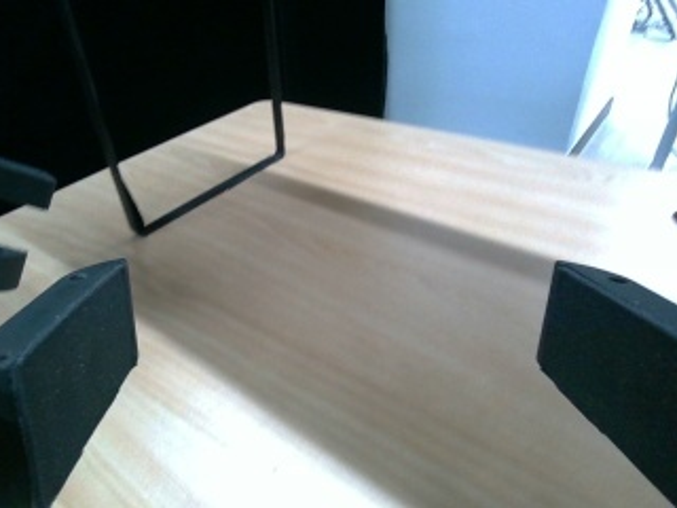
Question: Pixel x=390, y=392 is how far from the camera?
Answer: 23.2 cm

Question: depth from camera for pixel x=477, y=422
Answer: 21.6 cm

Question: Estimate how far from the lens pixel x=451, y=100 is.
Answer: 169.7 cm

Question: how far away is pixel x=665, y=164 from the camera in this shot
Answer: 170.9 cm

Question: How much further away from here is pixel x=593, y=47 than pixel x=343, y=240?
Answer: 109.4 cm

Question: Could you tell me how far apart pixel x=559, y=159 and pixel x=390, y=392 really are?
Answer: 32.3 cm

